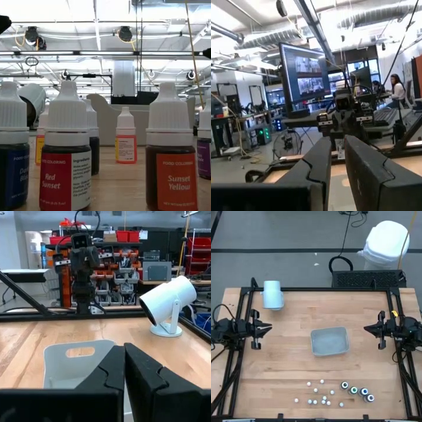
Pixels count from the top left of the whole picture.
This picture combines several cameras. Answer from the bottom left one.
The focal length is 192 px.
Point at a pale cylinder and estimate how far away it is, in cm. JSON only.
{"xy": [169, 302], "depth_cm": 55.7}
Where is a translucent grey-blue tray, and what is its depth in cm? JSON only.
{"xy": [78, 362], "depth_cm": 38.5}
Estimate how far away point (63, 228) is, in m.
3.42
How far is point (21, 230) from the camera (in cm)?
465.7
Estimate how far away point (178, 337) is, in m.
0.59
